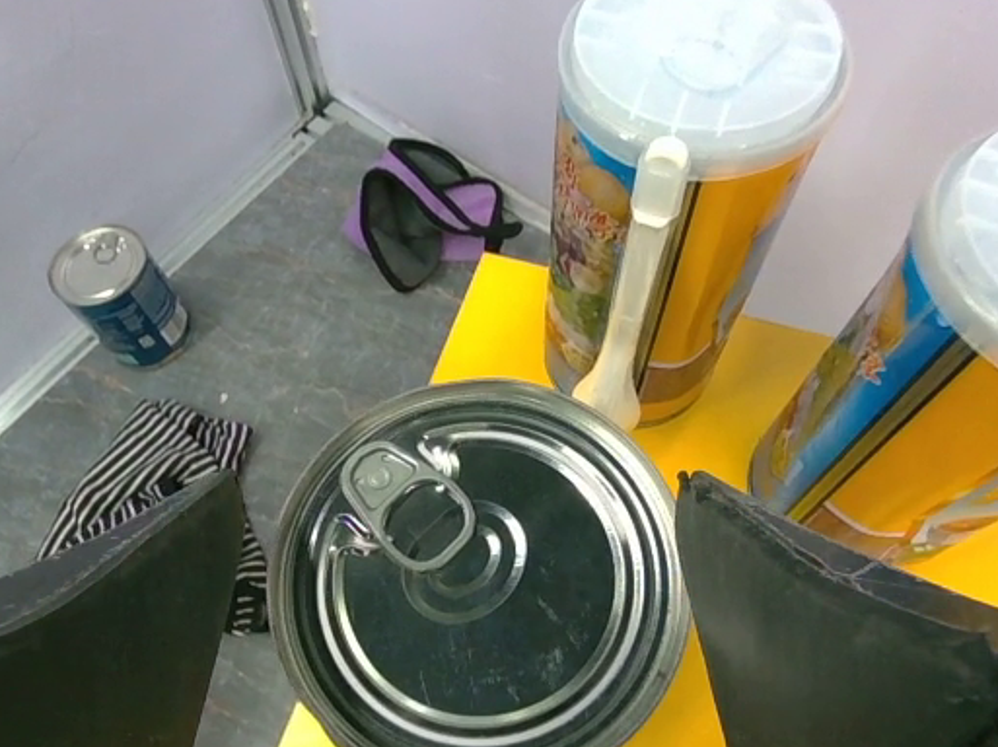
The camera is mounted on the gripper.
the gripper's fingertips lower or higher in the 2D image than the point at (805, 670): higher
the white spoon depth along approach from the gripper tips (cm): 7.6
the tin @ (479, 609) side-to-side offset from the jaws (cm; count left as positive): -0.5
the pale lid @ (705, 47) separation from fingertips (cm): 11.4
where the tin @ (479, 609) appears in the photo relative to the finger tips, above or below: below
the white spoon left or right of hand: right
